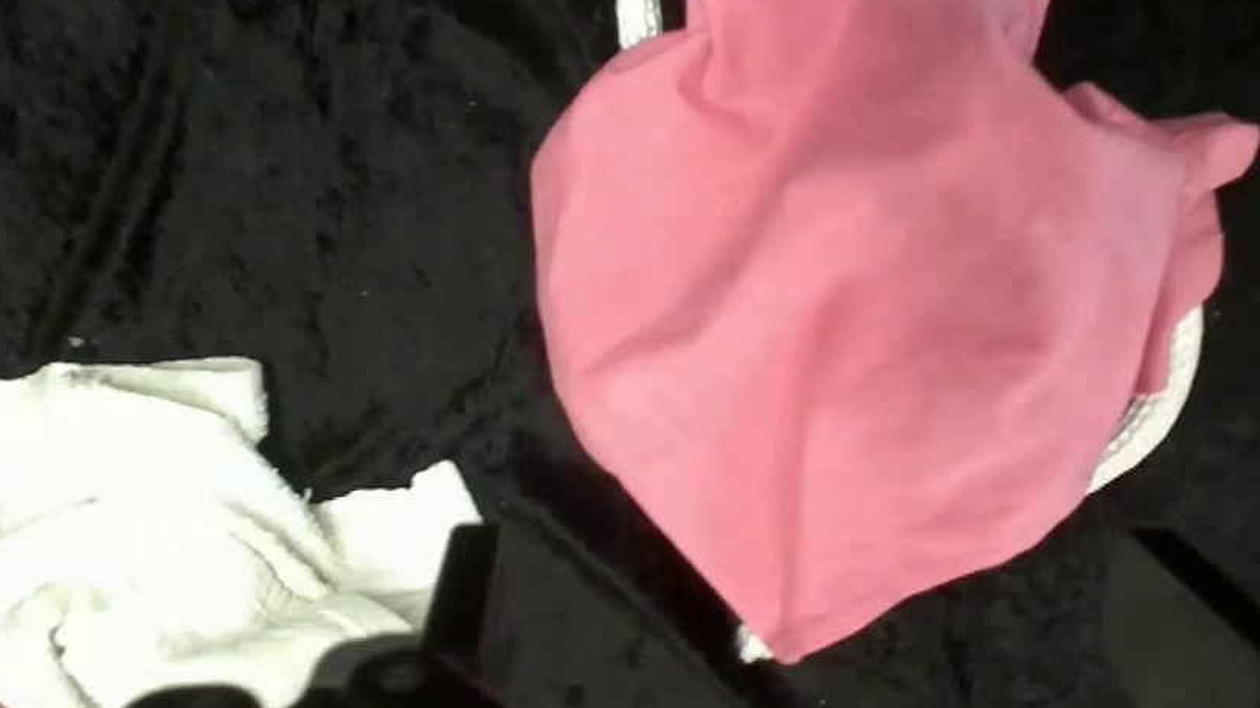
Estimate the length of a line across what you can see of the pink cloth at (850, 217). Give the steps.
Real span: about 17.5 cm
Opposite edges: (675, 31), (1091, 473)
Span in pixels = sqrt((1091 - 675)^2 + (473 - 31)^2) = 607 px
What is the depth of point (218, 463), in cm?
39.9
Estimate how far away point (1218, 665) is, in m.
0.132
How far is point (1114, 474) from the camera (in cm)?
37.3
